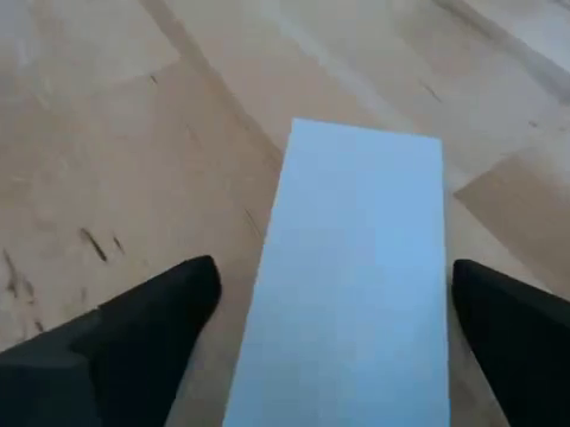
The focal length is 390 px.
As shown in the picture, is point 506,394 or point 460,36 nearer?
point 506,394

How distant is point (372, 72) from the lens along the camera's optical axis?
149mm

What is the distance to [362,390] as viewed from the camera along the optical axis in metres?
0.086

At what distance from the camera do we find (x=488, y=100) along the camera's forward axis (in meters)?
0.143

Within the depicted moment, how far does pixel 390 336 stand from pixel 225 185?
0.067 m

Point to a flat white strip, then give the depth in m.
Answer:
(359, 239), 0.103 m

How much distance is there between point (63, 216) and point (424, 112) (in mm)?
126

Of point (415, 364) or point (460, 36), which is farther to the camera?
point (460, 36)

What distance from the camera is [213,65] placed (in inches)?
5.89

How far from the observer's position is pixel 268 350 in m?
0.089

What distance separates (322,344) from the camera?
3.55 inches

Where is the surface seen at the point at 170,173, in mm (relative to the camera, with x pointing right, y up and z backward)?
(-37, 13, -125)

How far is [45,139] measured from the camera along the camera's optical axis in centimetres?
13.2

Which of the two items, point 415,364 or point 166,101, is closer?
point 415,364

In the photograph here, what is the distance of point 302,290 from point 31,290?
75mm

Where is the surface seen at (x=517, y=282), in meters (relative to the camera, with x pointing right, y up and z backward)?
(0.053, -0.016, -0.085)

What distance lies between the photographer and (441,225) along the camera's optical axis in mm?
105
